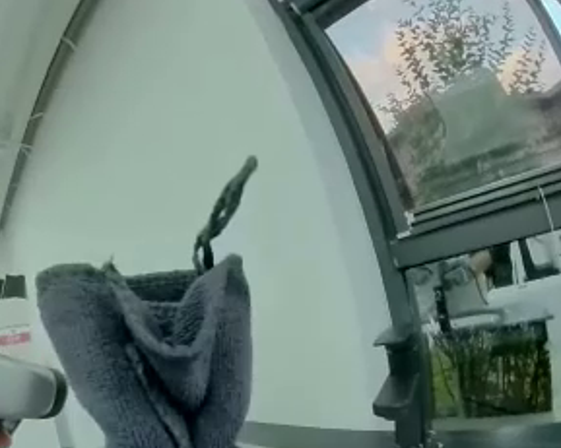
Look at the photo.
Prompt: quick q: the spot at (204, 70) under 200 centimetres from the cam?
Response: yep

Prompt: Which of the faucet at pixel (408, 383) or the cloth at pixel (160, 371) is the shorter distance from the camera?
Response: The cloth is the nearer one.

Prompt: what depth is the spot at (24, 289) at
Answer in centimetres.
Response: Looks like 196.8 centimetres.

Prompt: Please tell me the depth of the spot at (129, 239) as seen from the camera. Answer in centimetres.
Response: Looks like 94.8 centimetres.

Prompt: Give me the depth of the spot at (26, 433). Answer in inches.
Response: About 32.5 inches.

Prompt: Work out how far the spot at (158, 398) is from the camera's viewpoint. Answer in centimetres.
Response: 6.4 centimetres or so.

